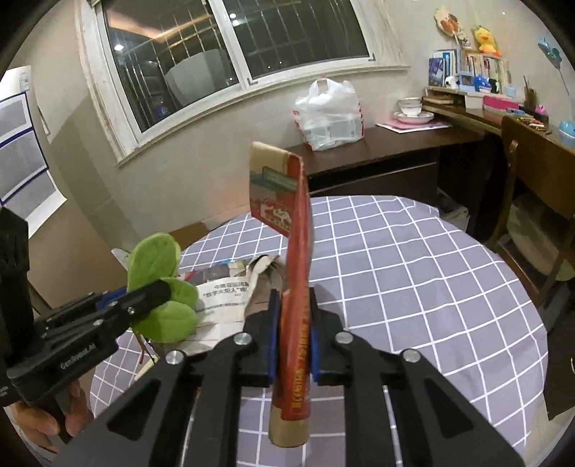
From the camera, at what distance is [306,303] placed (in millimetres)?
92

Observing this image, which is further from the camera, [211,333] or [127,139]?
[127,139]

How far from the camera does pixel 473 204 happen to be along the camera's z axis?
2.417 feet

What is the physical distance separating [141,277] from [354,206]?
30.3 cm

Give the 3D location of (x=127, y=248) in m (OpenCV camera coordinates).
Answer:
(-1.124, 0.054, 1.236)

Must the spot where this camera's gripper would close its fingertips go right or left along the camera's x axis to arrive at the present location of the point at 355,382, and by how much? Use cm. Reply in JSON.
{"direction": "right", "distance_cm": 1.9}

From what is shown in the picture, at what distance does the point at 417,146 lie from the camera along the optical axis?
1.998 ft

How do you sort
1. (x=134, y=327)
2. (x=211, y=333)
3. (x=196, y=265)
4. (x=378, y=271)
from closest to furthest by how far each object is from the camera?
1. (x=134, y=327)
2. (x=211, y=333)
3. (x=378, y=271)
4. (x=196, y=265)

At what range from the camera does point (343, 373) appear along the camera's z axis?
6.5 centimetres

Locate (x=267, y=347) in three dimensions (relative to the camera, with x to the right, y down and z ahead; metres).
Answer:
(-0.008, 0.041, 0.078)

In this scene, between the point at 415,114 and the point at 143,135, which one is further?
the point at 143,135

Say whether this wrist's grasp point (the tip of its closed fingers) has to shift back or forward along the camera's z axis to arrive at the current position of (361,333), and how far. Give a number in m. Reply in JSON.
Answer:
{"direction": "forward", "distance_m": 0.052}

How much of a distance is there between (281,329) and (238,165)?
1.030 metres

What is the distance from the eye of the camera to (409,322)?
0.564 feet

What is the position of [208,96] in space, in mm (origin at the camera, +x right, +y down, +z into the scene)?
(-406, -728, 889)

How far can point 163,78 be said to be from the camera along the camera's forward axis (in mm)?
809

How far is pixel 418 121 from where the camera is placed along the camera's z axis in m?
0.750

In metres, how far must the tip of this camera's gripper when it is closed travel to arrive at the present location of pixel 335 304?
0.102

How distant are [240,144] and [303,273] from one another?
0.989 metres

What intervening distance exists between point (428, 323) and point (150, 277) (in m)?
0.242

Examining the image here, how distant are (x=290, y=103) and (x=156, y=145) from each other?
0.686 metres

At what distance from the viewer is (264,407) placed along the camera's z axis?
0.492ft

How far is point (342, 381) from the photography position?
0.065 meters

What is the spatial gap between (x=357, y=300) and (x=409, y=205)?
178mm

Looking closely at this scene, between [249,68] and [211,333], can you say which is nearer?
[211,333]

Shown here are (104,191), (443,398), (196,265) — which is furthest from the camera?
(104,191)

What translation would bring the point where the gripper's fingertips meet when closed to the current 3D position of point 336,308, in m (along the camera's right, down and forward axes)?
(0.046, 0.032, 0.082)
